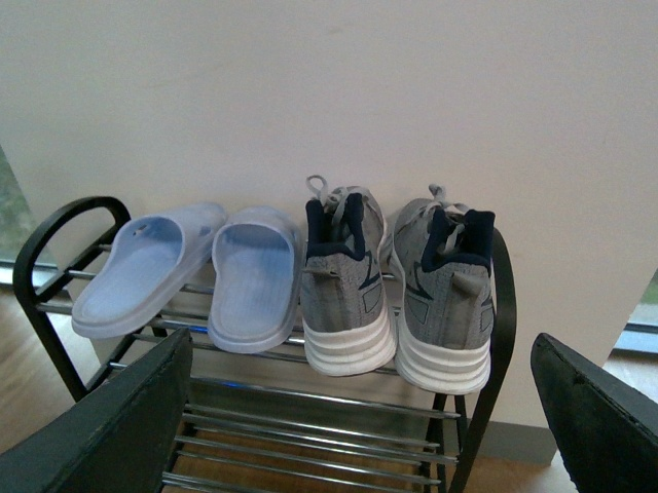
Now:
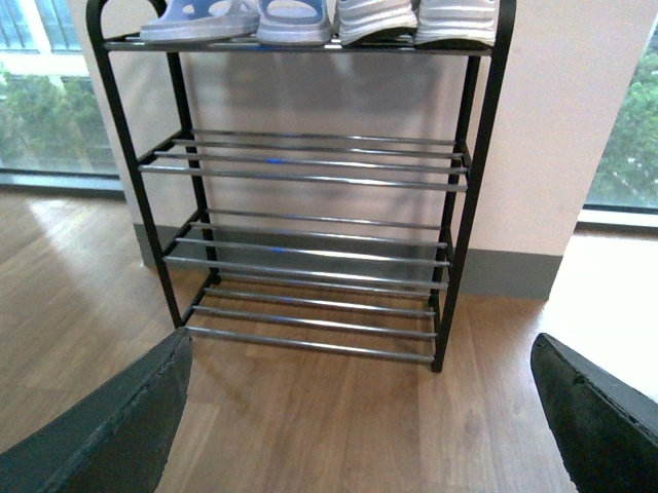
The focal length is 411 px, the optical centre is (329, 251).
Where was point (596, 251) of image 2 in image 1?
hidden
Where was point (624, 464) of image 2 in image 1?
on the gripper
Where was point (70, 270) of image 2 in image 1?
hidden
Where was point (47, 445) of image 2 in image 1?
on the gripper
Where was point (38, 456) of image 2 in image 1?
on the gripper
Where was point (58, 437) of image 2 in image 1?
on the gripper
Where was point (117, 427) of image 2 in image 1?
on the gripper
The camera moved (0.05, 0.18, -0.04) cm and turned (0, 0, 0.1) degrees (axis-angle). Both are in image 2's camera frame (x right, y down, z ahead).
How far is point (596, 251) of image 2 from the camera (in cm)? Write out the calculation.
Same point in image 1: hidden, so can't triangulate
Depth ~ 104.5 cm
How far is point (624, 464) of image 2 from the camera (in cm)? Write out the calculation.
Same point in image 1: it moves with the camera, so can't triangulate
Depth ~ 7.0 cm
